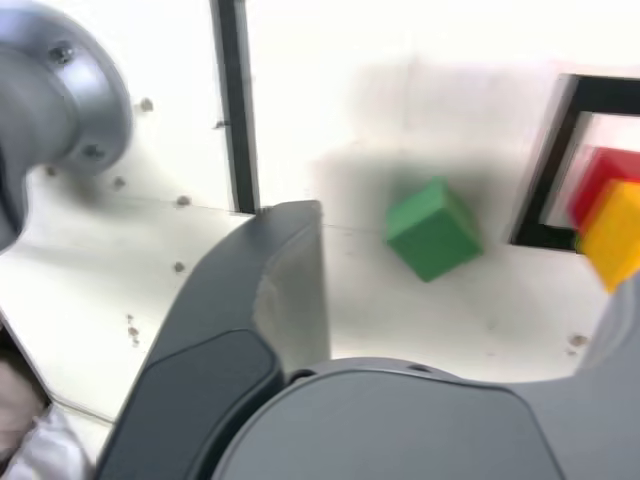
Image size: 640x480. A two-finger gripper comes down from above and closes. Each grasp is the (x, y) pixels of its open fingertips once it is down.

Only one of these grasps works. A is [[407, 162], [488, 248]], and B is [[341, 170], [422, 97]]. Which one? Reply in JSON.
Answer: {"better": "A", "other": "misses"}

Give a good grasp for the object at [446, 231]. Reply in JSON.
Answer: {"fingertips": [[387, 250], [486, 187]]}

